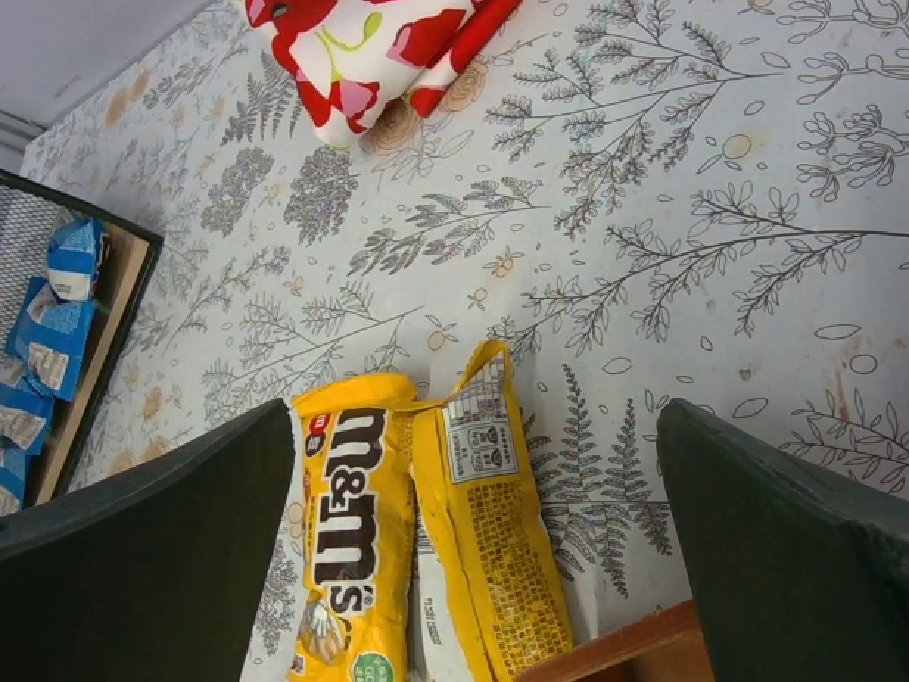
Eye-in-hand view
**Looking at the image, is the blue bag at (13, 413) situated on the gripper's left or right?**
Left, no doubt.

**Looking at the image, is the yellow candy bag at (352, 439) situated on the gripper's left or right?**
Left, no doubt.

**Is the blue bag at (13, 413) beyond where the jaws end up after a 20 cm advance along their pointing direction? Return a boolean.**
False

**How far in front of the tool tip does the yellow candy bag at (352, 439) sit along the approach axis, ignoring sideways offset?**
Something like 2.0 in.

